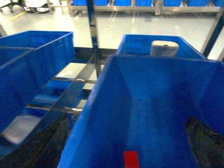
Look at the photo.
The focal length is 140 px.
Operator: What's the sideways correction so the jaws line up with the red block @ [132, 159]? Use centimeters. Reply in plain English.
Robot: That's 2.9 centimeters to the right.
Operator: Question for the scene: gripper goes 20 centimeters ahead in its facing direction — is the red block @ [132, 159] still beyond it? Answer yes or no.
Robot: no
